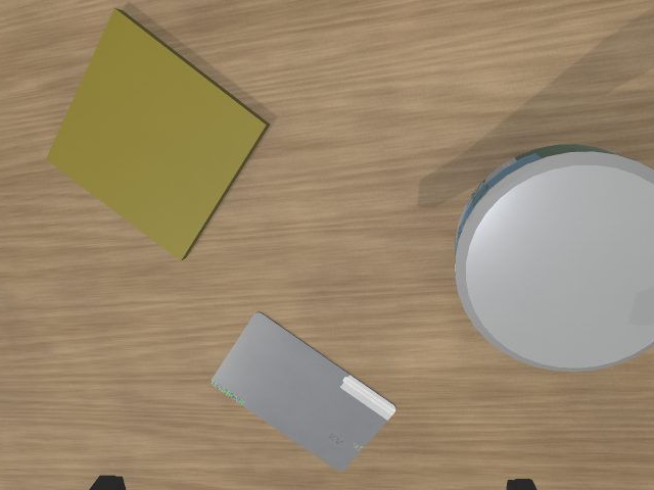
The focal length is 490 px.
Estimate the camera's range to the card at (301, 393). Give it in cm. The card at (301, 393) appears at a camera distance of 25.4 cm.
Compute the depth of the tile at (154, 136) in camera coordinates. Give it in cm. The image puts the tile at (154, 136) at a depth of 22.8 cm.
which is nearer, pixel (456, 477) or the can at (576, 257) Looking at pixel (456, 477) and the can at (576, 257), what sits nearer the lens is the can at (576, 257).
Tell me the distance from the viewpoint to pixel (417, 382). Give it in cm. From the viewpoint of this photo, pixel (417, 382) is 23.7 cm away.
